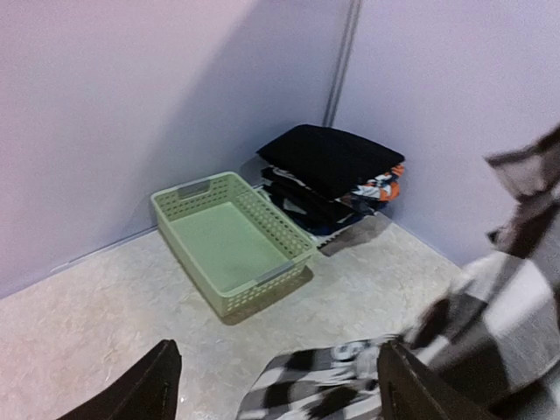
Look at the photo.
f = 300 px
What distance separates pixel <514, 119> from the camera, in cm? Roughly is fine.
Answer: 51
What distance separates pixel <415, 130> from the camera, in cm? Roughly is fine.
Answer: 71
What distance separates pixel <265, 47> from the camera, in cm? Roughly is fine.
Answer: 59
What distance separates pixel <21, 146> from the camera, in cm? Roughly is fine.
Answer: 34
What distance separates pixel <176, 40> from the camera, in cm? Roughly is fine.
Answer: 45
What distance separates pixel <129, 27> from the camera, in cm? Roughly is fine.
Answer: 38
